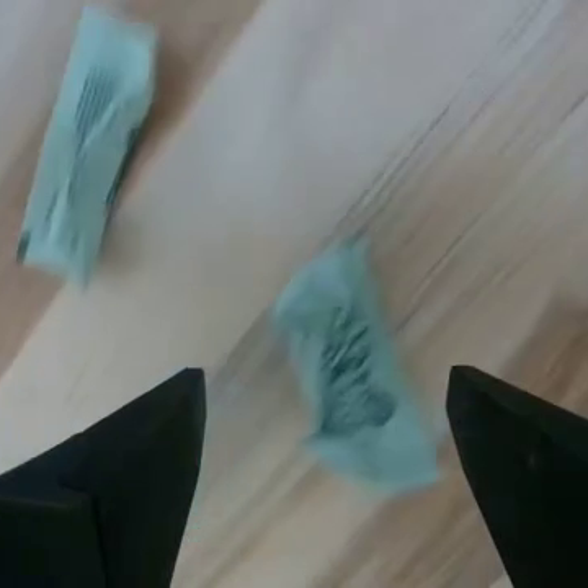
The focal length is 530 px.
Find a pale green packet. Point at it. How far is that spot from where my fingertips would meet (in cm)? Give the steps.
Where the fingertips would meet: pixel (332, 393), depth: about 11.0 cm
Pale green packet: pixel (103, 103), depth: about 12.1 cm
Ahead = object depth - fingertip depth = 12.1 - 11.0 = 1.1 cm
Right of the fingertips: about -5.1 cm
Down from the fingertips: about -6.4 cm
Straight-line distance = sqrt(ahead^2 + right^2 + down^2) = sqrt(1.1^2 + (-5.1)^2 + (-6.4)^2) = 8.3 cm
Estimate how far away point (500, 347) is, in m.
0.120
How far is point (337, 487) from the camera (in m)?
0.133
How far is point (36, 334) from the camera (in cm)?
13.9
